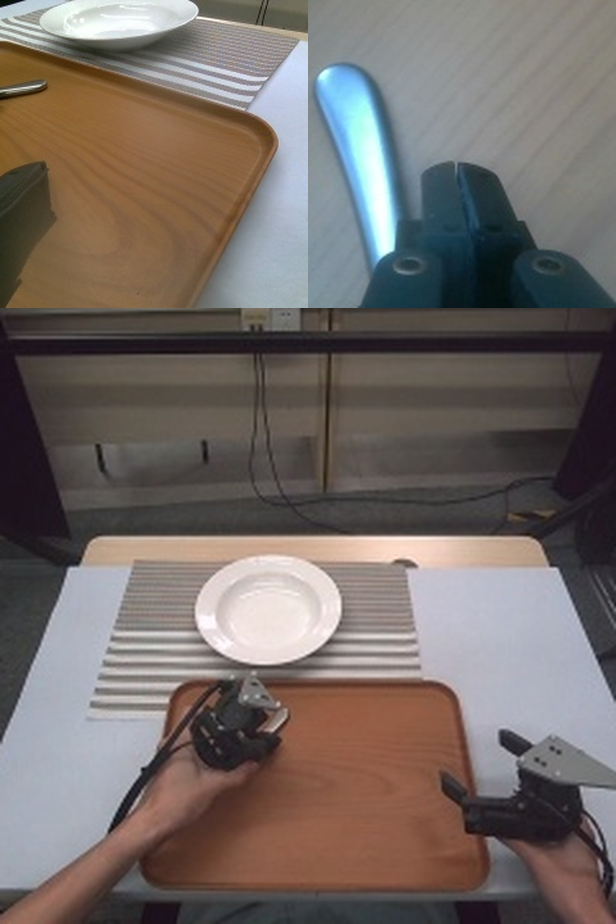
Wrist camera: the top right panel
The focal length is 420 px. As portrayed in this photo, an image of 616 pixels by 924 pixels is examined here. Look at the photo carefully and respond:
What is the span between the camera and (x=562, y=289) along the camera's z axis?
65 millimetres

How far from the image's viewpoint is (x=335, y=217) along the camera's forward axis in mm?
110

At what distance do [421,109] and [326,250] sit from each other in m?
0.048

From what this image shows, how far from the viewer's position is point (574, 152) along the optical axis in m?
0.125

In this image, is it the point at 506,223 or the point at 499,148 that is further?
the point at 499,148

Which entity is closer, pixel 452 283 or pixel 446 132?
pixel 452 283

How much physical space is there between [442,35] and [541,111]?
39 mm

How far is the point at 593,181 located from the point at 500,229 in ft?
0.182

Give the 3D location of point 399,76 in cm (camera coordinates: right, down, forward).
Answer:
(-1.9, -2.3, 12.7)

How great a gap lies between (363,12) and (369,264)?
0.079m

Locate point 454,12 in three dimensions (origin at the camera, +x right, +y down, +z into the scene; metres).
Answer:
(-0.003, -0.045, 0.137)

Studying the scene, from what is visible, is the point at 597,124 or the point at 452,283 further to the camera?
the point at 597,124

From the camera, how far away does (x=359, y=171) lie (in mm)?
113

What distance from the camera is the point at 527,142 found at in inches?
4.89

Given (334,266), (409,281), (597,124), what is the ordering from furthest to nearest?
1. (597,124)
2. (334,266)
3. (409,281)

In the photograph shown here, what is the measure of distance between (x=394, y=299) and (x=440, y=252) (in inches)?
0.62

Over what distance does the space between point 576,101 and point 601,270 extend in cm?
4.9

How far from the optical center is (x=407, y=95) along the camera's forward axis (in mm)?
125

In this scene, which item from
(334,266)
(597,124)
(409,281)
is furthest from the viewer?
(597,124)

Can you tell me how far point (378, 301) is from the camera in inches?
2.33

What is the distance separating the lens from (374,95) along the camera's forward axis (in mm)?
122

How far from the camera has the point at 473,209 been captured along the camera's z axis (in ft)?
0.263

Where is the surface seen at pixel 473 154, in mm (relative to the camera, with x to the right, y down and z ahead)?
(3, 0, 121)
